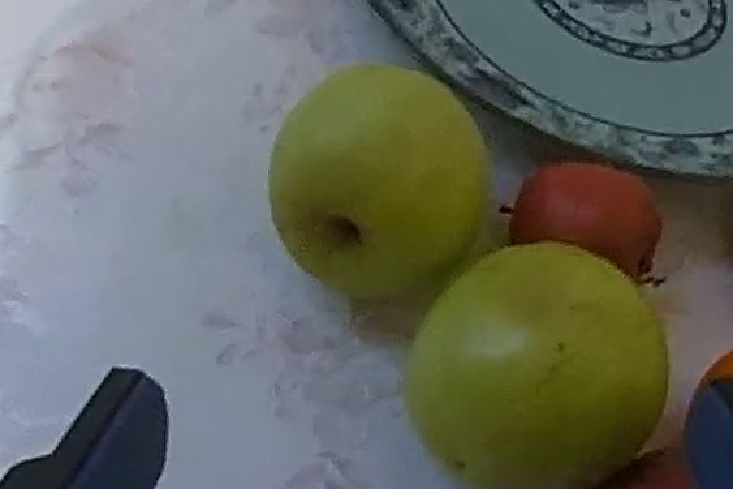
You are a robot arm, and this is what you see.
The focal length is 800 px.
Operator: How must the green apple near (538, 369) translate in the camera frame (left/right, up/down, forward/back) to arrive where the red apple near (603, 210) is? Answer in millimeters.
Robot: right by 18 mm, up by 22 mm and forward by 37 mm
Operator: Is the green apple near (538, 369) narrow enough for fingers limited to a 60 mm opening?
Robot: yes
